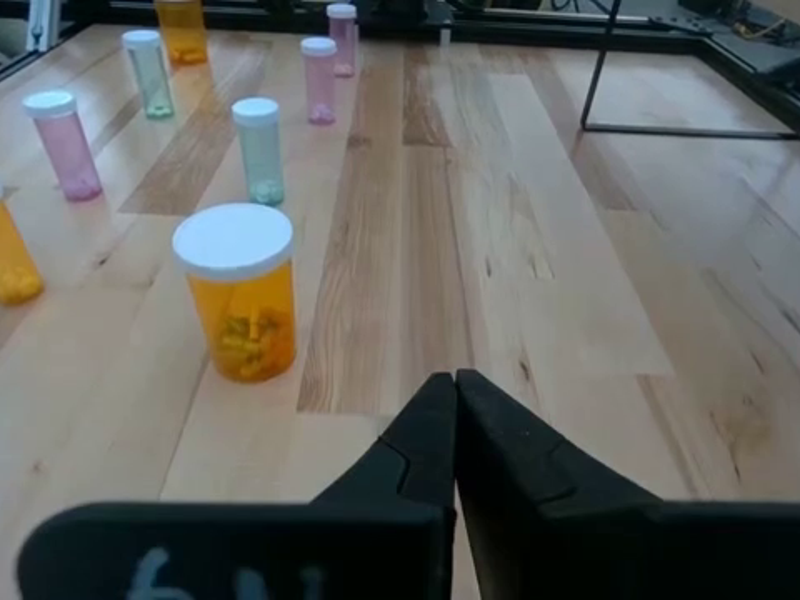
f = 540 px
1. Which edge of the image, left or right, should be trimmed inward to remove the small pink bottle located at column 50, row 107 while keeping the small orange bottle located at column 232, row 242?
Left
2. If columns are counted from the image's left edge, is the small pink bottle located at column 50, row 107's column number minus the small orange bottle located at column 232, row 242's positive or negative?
Negative
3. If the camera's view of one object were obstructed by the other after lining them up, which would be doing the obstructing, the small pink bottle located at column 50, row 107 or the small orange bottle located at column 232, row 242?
The small orange bottle
